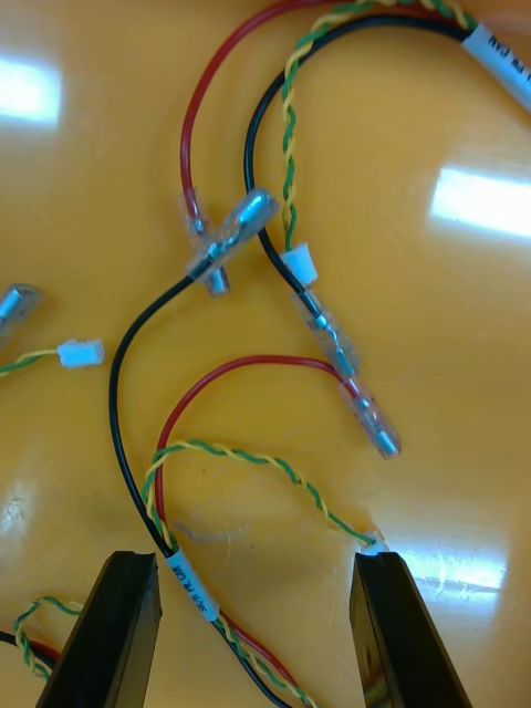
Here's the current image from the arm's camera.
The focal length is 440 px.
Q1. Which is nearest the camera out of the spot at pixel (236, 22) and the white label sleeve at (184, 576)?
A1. The spot at pixel (236, 22).

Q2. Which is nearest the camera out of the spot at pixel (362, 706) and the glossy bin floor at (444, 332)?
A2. The glossy bin floor at (444, 332).

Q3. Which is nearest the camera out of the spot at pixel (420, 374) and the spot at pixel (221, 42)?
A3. The spot at pixel (221, 42).

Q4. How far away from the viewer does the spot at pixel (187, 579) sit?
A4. 11.3 cm.

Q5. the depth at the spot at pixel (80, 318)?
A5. 9.8 cm.

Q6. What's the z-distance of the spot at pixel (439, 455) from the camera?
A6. 11.2 cm.

